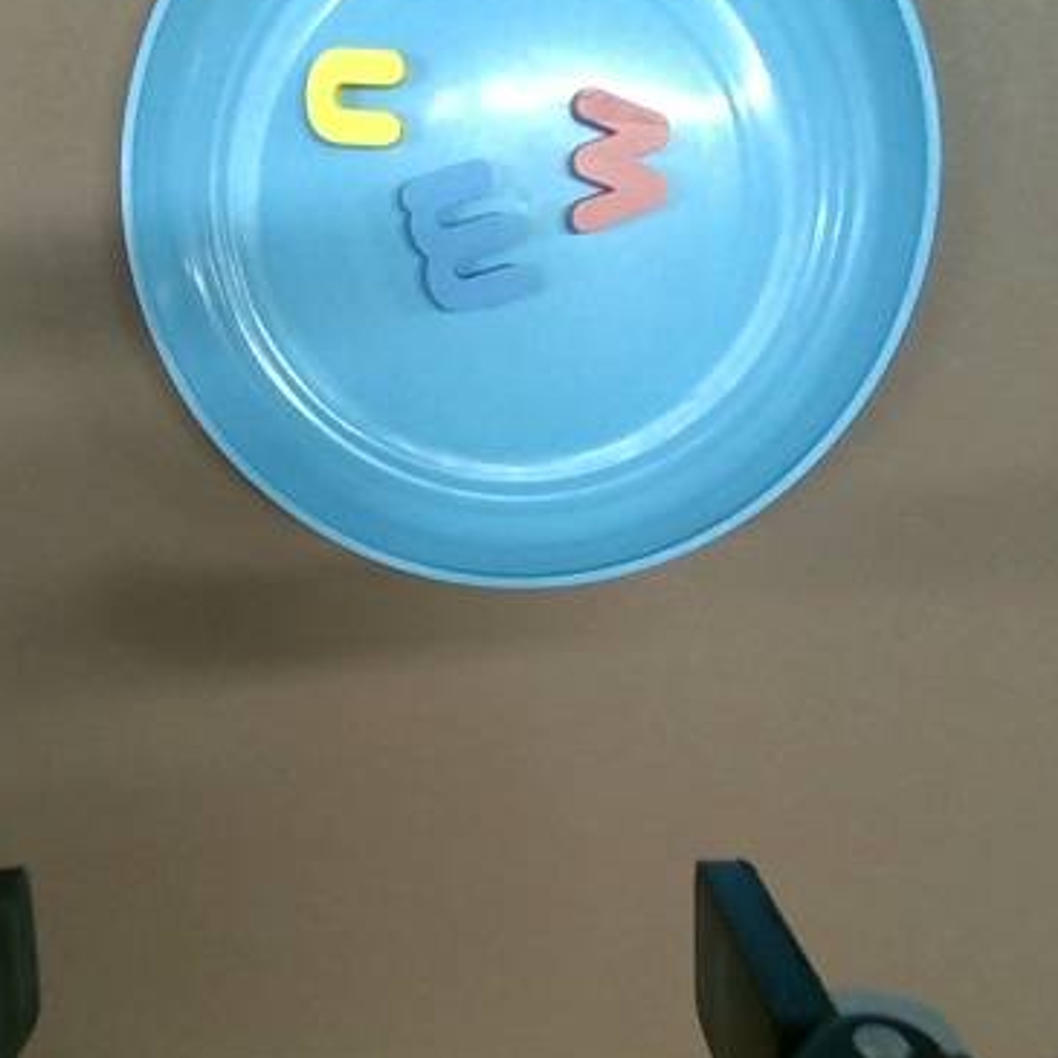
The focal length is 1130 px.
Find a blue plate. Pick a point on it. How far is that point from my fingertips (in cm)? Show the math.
Where the fingertips would meet: at (367, 879), depth: about 16.4 cm
Blue plate: at (488, 392), depth: about 30.0 cm
Ahead = object depth - fingertip depth = 30.0 - 16.4 = 13.6 cm
Right of the fingertips: about 2.3 cm
Down from the fingertips: about -8.1 cm
Straight-line distance = sqrt(ahead^2 + right^2 + down^2) = sqrt(13.6^2 + 2.3^2 + (-8.1)^2) = 16.0 cm
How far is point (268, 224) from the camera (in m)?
0.287
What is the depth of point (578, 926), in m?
0.354
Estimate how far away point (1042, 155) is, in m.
0.292
